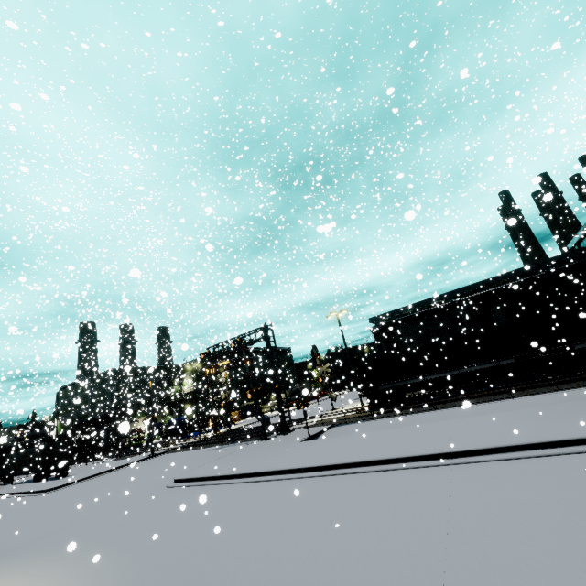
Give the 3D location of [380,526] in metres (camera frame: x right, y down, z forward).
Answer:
(1.94, 5.16, 6.49)

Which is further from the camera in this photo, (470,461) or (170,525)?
(170,525)

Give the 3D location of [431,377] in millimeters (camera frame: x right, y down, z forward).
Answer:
(11007, 6721, 23250)

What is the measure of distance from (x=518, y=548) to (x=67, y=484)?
104 feet

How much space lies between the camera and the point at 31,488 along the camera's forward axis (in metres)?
26.5

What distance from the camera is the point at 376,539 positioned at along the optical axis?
6000 millimetres

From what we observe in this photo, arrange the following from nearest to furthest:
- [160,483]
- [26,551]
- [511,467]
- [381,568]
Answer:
[381,568], [511,467], [26,551], [160,483]

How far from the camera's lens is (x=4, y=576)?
871 cm

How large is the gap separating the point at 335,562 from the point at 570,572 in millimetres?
3620

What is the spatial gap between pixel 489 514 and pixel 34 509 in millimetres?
24652

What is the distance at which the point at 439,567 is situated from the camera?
479 centimetres

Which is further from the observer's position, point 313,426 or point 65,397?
point 65,397

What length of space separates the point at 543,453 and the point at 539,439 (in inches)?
21.5

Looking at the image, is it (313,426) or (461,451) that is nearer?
(461,451)

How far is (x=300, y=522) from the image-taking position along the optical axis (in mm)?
7605

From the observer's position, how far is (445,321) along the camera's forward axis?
39344 millimetres

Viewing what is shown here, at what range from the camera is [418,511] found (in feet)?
22.1

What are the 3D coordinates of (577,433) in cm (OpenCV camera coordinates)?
(823, 407, 848)

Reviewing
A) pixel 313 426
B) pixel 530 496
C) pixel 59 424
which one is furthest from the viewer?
pixel 59 424

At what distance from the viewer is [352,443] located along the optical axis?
14.0 metres

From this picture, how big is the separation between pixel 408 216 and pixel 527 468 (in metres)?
7.99

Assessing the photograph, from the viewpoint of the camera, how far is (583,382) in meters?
15.5

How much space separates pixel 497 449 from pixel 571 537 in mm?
4527
